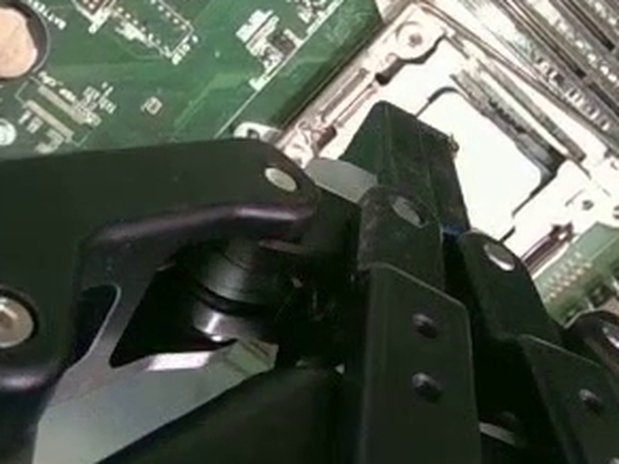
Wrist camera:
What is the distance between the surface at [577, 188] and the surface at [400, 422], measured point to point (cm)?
17.2 cm
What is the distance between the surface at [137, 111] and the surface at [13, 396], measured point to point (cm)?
17.3 cm
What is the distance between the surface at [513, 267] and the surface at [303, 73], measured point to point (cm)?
11.6 cm
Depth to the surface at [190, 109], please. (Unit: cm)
23.5 cm
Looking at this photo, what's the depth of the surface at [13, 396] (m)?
0.071 m
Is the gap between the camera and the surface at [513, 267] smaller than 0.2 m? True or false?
true
